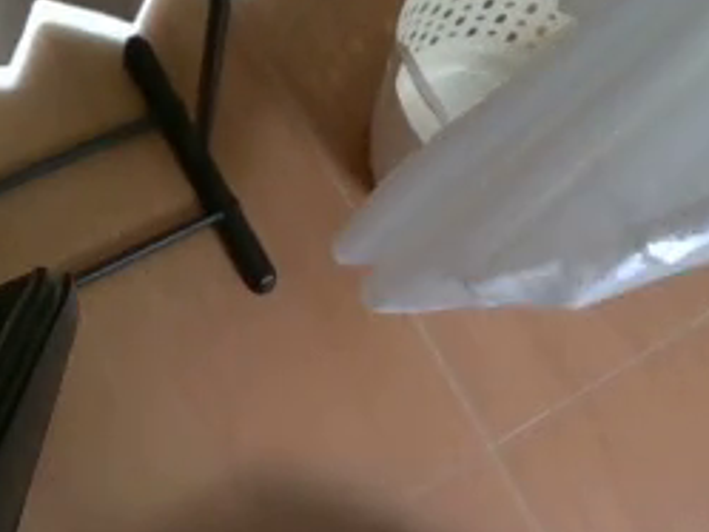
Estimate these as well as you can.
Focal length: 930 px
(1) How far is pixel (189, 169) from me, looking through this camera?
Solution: 131.2 cm
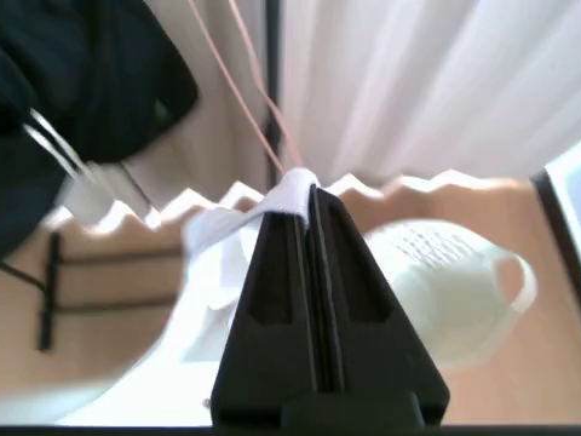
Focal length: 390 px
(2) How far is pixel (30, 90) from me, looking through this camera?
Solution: 47.2 cm
